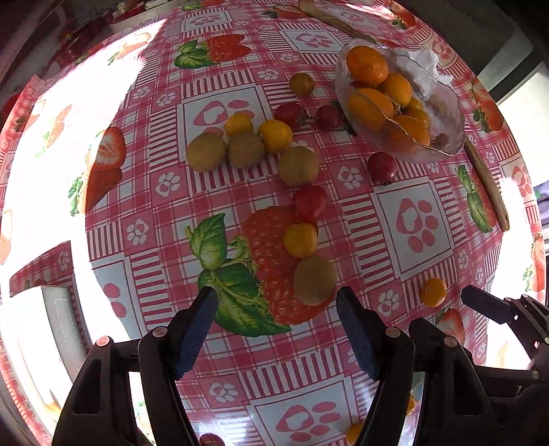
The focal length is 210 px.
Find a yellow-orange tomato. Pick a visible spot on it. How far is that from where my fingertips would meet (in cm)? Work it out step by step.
Where the fingertips would meet: at (276, 289), depth ≈ 13.1 cm
Yellow-orange tomato: at (300, 237), depth ≈ 11.8 cm
Ahead = object depth − fingertip depth = 11.8 − 13.1 = -1.3 cm
Right of the fingertips ≈ 1.4 cm
Down from the fingertips ≈ -3.3 cm
Total distance = √(ahead² + right² + down²) = √((-1.3)² + 1.4² + (-3.3)²) = 3.8 cm
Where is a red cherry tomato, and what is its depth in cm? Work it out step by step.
Location: (309, 200)
Opposite edges: (304, 222), (313, 185)
Size in pixels = √((313 − 304)² + (222 − 185)²) = 38 px
Physical size ≈ 2.3 cm
Depth = focal length × physical size ÷ size in pixels = 210 × 2.3 ÷ 38 = 12.7 cm
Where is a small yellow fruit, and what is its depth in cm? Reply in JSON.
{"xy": [239, 122], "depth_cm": 12.7}
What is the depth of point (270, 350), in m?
0.12
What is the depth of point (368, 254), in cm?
13.5
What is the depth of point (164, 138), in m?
0.14
